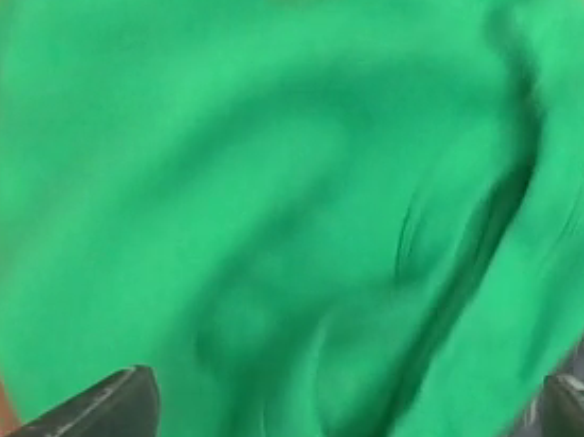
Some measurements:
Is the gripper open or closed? It looks open
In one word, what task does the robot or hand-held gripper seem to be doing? Folding
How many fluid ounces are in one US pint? One US pint contains 16 US fluid ounces.
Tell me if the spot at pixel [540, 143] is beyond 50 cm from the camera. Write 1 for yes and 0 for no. 0
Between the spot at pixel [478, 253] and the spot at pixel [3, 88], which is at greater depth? the spot at pixel [478, 253]
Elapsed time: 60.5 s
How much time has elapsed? The elapsed time is 60.5 seconds.
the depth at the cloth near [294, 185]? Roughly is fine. 28 cm
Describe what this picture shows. A close-up of wrinkled green fabric fills most of the view, with dark gripper fingertips visible at the lower left and lower right corners.
